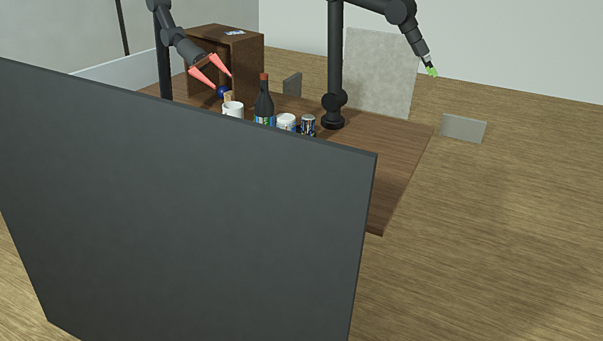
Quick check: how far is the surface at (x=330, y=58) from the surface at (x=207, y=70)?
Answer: about 0.71 m
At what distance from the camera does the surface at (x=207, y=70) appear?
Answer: about 2.04 m
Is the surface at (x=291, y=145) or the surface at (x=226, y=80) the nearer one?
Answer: the surface at (x=291, y=145)
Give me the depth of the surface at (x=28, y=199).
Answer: about 1.47 m
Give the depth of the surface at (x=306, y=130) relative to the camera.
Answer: about 1.56 m
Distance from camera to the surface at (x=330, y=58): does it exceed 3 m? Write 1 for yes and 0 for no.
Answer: 0
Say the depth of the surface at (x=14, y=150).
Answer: about 1.35 m
